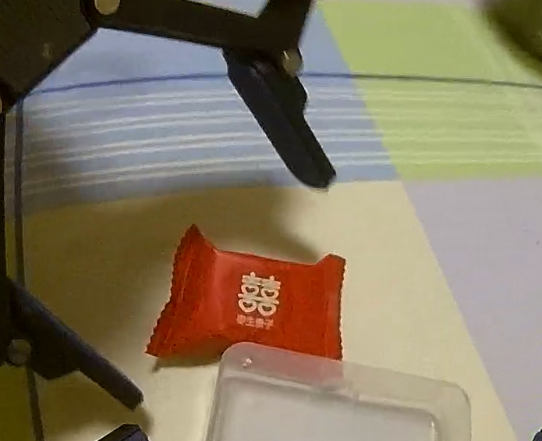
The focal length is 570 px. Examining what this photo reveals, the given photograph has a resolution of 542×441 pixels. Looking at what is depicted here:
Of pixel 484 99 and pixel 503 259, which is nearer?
pixel 503 259

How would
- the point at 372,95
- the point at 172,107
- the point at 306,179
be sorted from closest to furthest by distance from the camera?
the point at 306,179 → the point at 172,107 → the point at 372,95

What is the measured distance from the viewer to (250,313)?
0.186m

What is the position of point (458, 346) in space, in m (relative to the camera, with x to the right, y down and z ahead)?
(0.067, 0.045, 0.199)

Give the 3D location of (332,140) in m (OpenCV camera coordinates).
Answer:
(0.026, -0.034, 0.246)

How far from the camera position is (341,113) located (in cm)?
25.6

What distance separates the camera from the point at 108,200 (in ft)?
0.684

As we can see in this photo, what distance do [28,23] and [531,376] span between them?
20.1 cm

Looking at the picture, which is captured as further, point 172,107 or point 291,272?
point 172,107

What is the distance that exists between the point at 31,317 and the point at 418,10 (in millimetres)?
272

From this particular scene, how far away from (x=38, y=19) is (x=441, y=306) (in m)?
0.165

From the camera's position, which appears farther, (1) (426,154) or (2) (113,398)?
(1) (426,154)

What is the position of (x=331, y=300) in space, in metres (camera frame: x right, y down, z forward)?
(0.020, 0.027, 0.196)

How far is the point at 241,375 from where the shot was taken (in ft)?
0.586

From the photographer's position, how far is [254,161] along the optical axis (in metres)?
0.231

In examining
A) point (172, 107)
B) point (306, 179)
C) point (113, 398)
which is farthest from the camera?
point (172, 107)

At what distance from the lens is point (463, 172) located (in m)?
0.251

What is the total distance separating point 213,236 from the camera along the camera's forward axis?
207 millimetres

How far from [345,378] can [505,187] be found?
12.5 centimetres

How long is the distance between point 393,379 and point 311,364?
29mm

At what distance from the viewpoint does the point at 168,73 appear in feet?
0.828

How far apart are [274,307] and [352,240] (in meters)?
0.045

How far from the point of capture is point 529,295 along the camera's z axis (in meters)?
0.218
